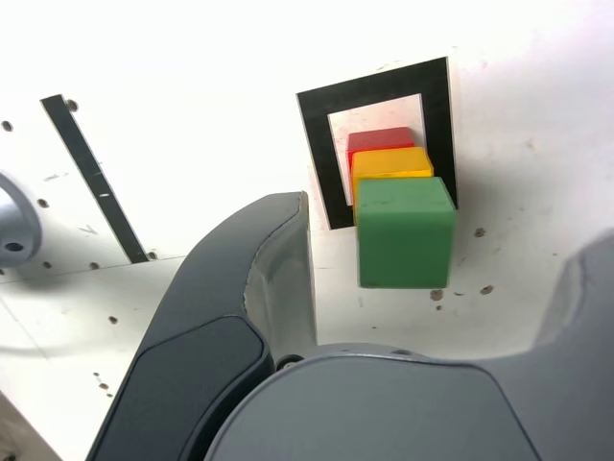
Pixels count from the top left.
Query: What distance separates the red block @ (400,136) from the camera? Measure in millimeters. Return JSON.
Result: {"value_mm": 238}
